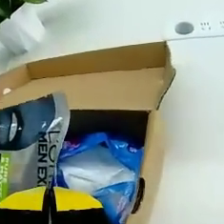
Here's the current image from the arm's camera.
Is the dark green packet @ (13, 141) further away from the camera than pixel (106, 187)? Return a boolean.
False
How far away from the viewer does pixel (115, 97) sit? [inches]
It's 9.0 inches away.
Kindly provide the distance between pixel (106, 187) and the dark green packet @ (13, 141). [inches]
Straight line: 3.8 inches.
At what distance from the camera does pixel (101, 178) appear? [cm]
Looks like 19.4 centimeters.
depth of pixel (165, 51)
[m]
0.294 meters, roughly.
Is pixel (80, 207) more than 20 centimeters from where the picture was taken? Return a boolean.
False
